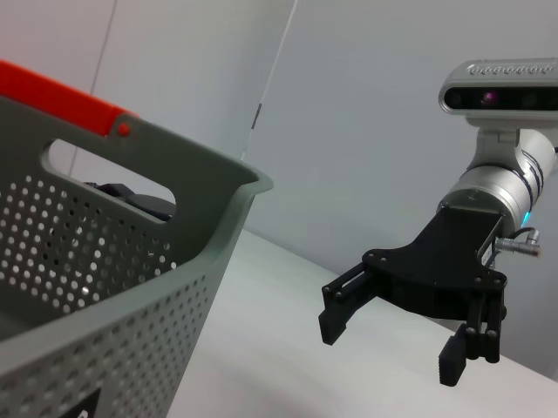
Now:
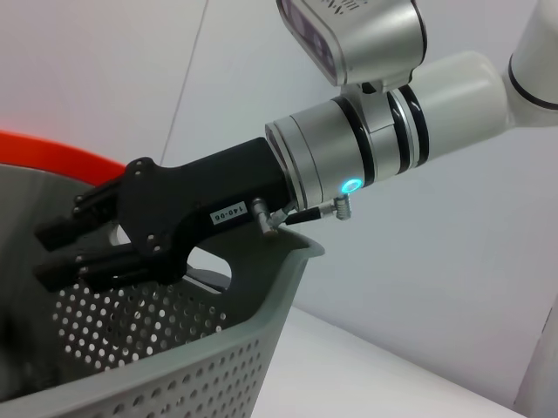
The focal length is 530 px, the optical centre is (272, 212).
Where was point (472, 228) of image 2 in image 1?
[413, 152]
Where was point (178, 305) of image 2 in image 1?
[118, 233]
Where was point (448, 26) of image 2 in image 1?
out of view
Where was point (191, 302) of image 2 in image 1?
[132, 231]
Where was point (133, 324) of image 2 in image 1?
[71, 252]
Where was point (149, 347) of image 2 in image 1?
[89, 276]
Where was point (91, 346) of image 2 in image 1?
[27, 273]
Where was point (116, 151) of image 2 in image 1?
[44, 63]
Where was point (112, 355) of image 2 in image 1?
[49, 282]
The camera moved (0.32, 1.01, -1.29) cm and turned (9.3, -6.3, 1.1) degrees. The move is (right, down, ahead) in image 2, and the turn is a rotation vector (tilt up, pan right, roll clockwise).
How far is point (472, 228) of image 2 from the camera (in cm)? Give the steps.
Match in image 1: (413, 152)
Lens distortion: small
With the camera's turn undone = (413, 152) rotated by (-9.3, 6.3, -1.1) degrees = (476, 234)
Parallax in y = 234 - 228 = 6 px, too small to triangulate
Estimated depth ~ 77.1 cm
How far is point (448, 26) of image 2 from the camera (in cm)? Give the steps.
Match in image 1: out of view, so can't triangulate
Estimated depth ~ 78.2 cm
